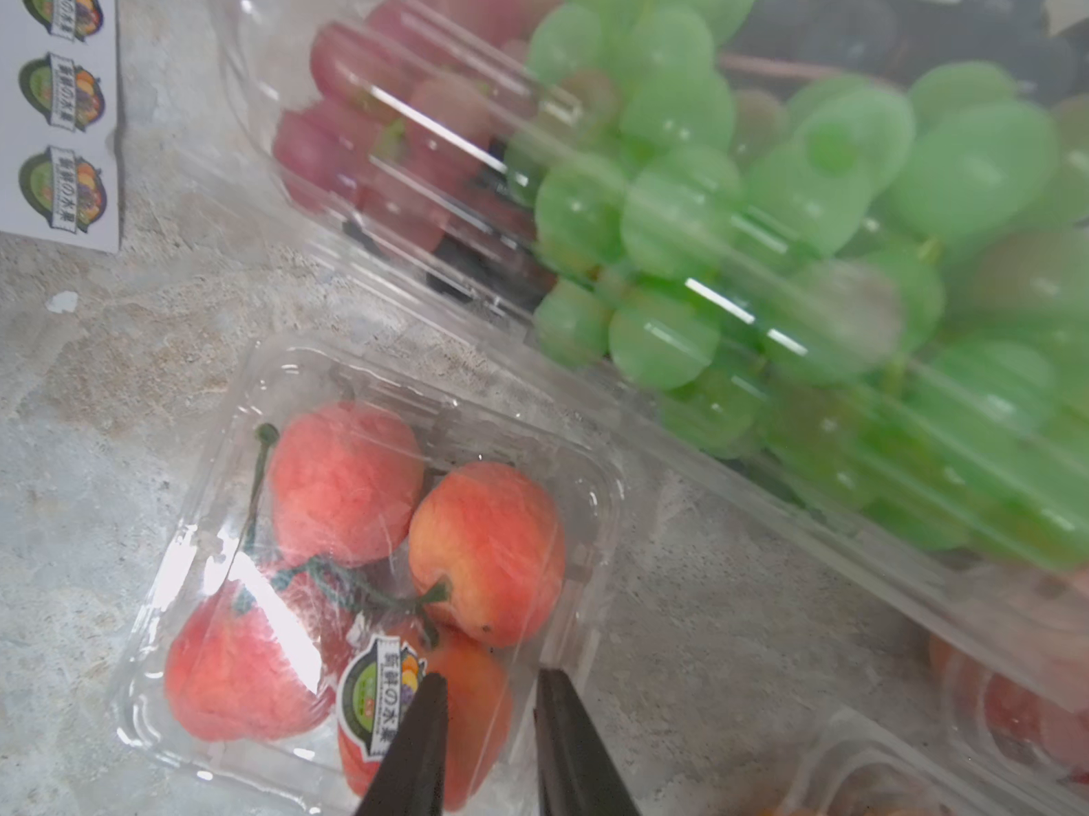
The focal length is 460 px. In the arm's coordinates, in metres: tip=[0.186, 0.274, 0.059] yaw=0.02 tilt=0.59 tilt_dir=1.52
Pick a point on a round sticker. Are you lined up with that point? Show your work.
Round sticker: at (380, 687)
Going straight down, the gripper lands at: (489, 652)
Error right in the image ≈ -0.026 m
Error up in the image ≈ -0.003 m
Image right, in the arm's axes = (cos(yaw), sin(yaw)) = (cos(0.02), sin(0.02)) = (1.000, 0.020)
Image up, in the arm's axes = (-sin(yaw), cos(yaw)) = (-0.020, 1.000)
Move = error right * image right + error up * image up = -0.026 * (1.000, 0.020) + (-0.003) * (-0.020, 1.000) = (-0.026, -0.004) m
New position = tip + move = (0.186, 0.274) + (-0.026, -0.004) = (0.160, 0.270) m
Distance to move = sqrt((-0.026)^2 + (-0.004)^2) = 0.026 m
Lined up (within 0.02 m)? 0.026 >= 0.02, so no
